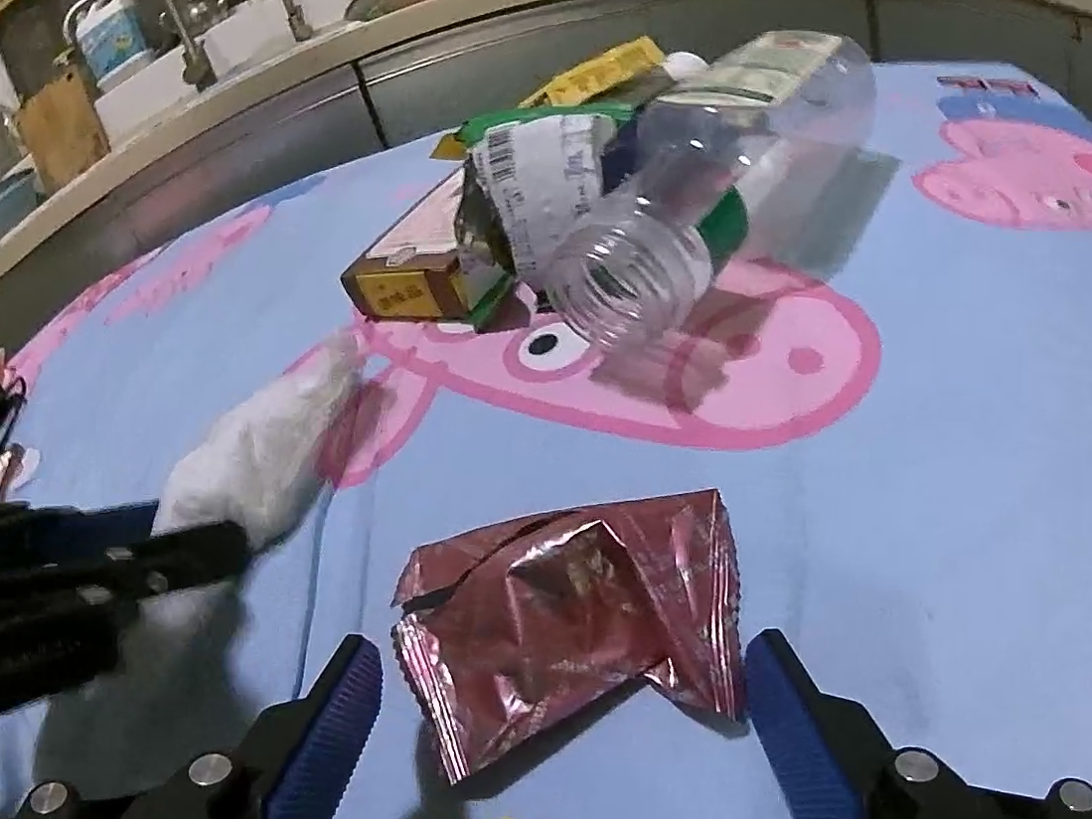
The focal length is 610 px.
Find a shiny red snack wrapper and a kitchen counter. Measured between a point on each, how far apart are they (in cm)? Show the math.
Shiny red snack wrapper: at (576, 608), depth ≈ 12.6 cm
Kitchen counter: at (556, 12), depth ≈ 59.4 cm
Difference in the image plane ≈ 62.4 cm
Depth difference = 59.4 - 12.6 = 46.8 cm
Total distance = √(difference in the image plane² + depth difference²) = √(62.4² + 46.8²) = 78.0 cm
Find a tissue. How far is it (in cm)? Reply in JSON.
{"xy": [268, 449], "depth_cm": 17.3}
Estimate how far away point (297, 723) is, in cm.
8.1
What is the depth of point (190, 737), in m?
0.14
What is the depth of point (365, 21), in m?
0.57
